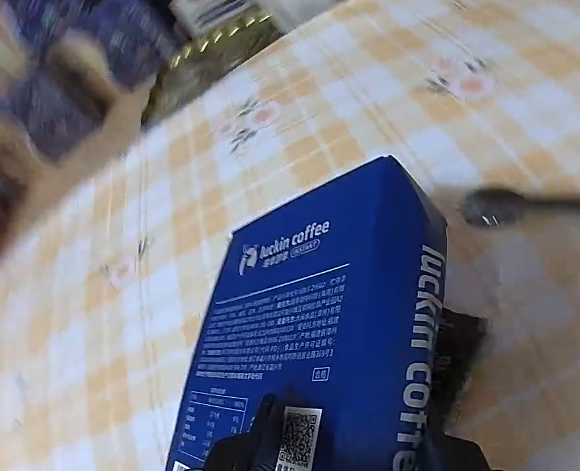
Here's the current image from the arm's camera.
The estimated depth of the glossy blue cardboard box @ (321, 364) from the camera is 11 cm.
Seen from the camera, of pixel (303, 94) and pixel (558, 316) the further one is pixel (303, 94).
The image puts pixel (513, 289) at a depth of 18 cm.
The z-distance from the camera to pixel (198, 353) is 17 cm.
